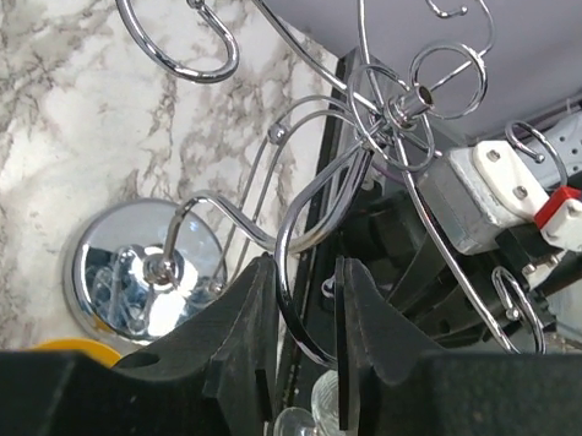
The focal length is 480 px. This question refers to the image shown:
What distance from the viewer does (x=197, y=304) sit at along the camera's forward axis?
48.5 centimetres

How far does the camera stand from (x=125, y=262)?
17.36 inches

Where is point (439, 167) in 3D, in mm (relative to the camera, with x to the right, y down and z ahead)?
(63, -22, 200)

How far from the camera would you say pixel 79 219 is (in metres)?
0.449

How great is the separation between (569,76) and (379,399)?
31.56 inches

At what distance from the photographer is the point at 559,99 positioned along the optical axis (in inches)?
28.92

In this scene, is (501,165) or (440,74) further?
(440,74)

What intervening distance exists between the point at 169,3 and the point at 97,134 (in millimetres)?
193

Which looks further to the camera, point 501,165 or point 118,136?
point 118,136

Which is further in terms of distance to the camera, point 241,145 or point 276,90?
point 276,90

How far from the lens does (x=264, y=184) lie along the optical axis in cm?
56.5

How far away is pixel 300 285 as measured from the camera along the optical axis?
57.4cm

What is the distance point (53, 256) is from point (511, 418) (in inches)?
17.94

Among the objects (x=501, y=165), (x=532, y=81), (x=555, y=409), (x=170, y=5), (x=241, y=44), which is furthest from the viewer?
(x=532, y=81)

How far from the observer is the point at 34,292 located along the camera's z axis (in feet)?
1.367

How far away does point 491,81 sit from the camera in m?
0.732

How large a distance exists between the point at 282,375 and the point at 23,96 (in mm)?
374

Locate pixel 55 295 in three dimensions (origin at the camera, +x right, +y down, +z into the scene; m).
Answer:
(-0.199, 0.066, 0.425)

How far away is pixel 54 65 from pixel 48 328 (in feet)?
0.803

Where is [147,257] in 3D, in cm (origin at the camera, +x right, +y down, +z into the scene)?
(-12.8, 3.6, 44.5)

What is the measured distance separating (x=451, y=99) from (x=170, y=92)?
0.471 metres

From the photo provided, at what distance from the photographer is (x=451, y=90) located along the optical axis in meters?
0.758

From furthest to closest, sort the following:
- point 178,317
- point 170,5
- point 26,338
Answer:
point 170,5
point 178,317
point 26,338
